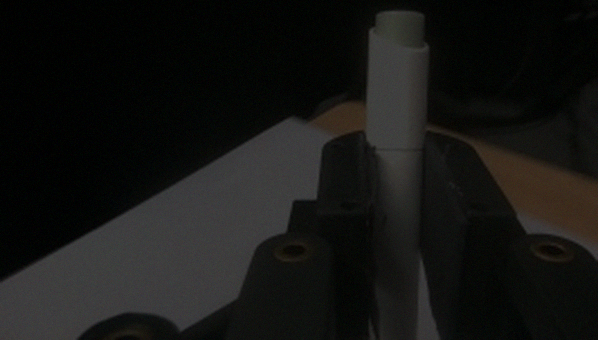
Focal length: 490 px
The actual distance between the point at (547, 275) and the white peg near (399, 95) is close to 39 mm.
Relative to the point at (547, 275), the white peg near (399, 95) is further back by 24 mm.
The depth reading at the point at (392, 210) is 90 mm.
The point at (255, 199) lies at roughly 492 mm from the camera.
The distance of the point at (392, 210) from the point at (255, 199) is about 407 mm.
